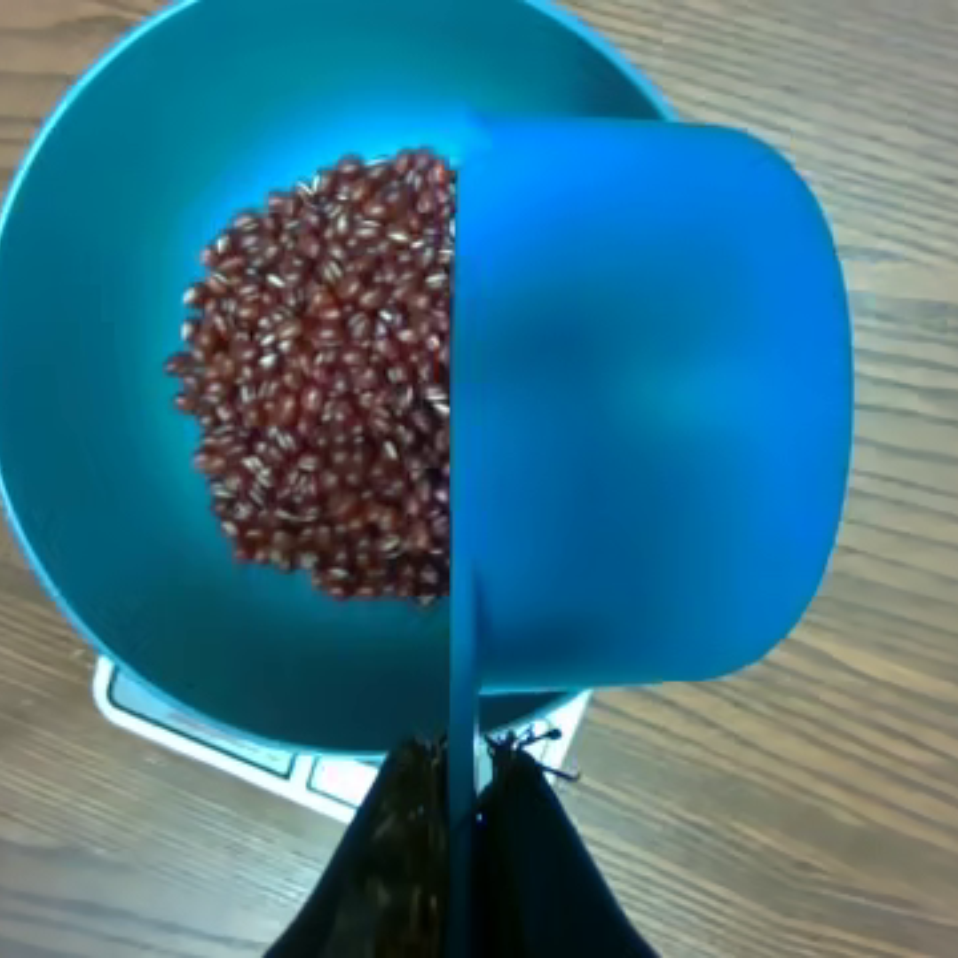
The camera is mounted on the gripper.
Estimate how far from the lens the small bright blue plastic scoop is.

roughly 93 millimeters

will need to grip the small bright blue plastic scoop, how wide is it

roughly 44 millimeters

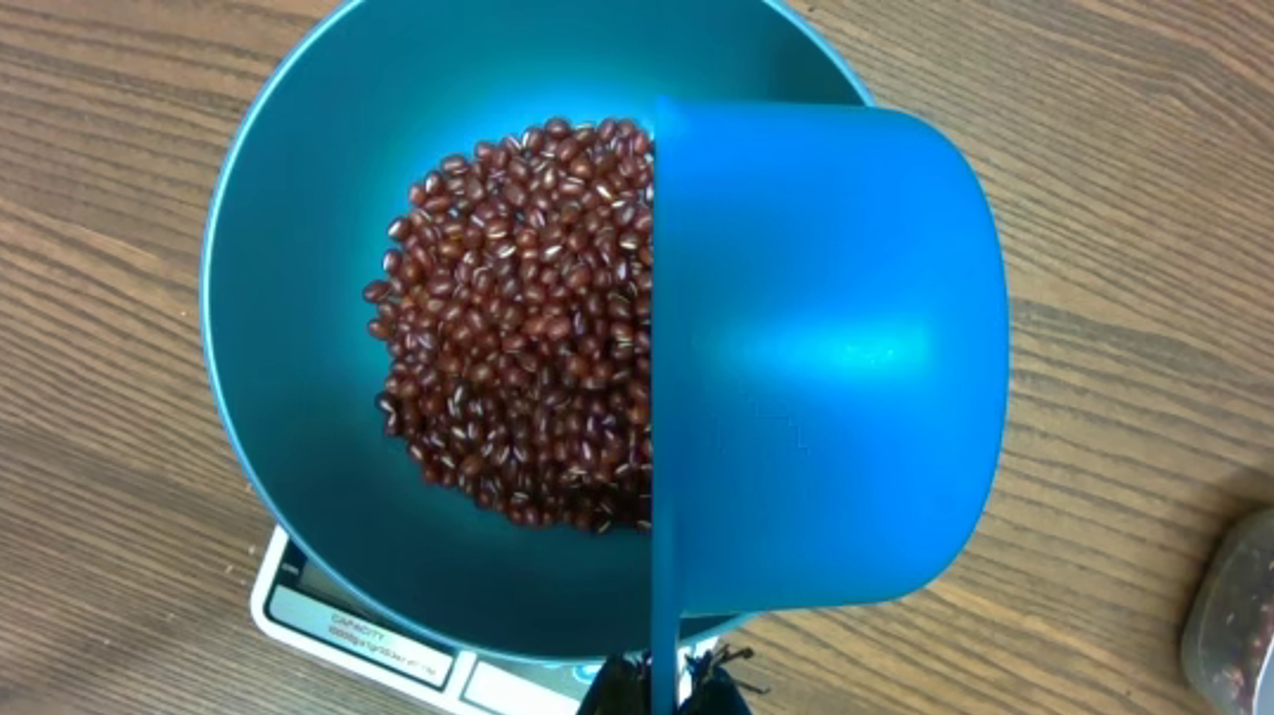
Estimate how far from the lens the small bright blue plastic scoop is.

roughly 92 millimeters

